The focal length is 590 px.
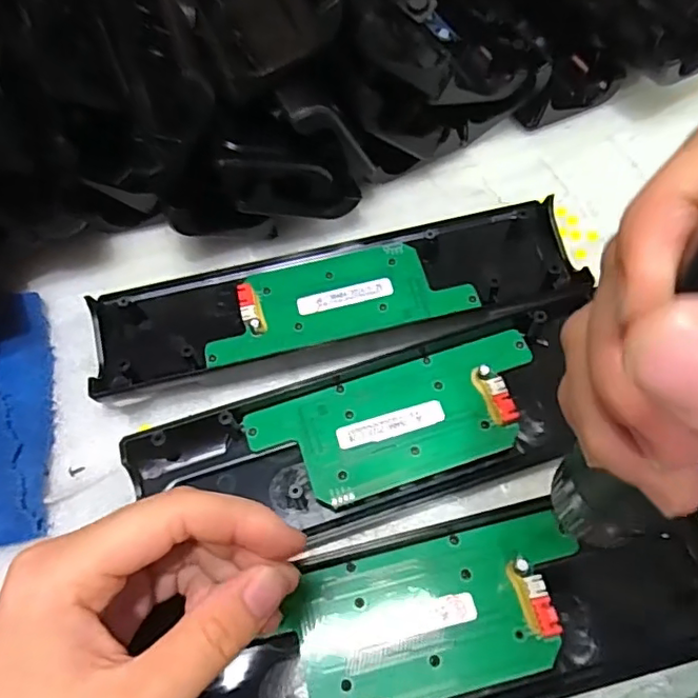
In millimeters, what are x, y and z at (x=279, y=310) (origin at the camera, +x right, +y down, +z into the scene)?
(-35, -20, 302)

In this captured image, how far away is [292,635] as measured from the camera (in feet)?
0.756

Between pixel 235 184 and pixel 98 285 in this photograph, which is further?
pixel 98 285

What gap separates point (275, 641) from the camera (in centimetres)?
22.8

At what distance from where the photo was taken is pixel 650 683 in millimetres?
229

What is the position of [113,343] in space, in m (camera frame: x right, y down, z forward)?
(-0.121, -0.003, 0.303)

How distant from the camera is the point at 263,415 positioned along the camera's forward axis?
27.7cm

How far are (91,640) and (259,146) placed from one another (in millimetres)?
228

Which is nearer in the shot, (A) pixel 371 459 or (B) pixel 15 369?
(A) pixel 371 459

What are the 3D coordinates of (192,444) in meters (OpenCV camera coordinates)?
(-0.072, 0.044, 0.274)

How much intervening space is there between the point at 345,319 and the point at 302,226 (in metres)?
0.075

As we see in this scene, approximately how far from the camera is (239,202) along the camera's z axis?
0.976 feet

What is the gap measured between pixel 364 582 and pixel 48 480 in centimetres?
15.4

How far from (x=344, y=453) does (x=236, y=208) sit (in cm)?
13.6

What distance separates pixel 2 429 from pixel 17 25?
0.201 m

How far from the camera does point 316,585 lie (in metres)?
0.238

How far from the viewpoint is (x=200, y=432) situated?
0.900 ft

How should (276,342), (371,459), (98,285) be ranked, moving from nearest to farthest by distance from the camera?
1. (371,459)
2. (276,342)
3. (98,285)

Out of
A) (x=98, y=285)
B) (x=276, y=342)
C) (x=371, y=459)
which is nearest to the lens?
(x=371, y=459)

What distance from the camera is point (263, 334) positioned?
296mm

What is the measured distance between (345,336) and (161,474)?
4.26 inches

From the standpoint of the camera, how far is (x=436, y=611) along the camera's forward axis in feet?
0.758
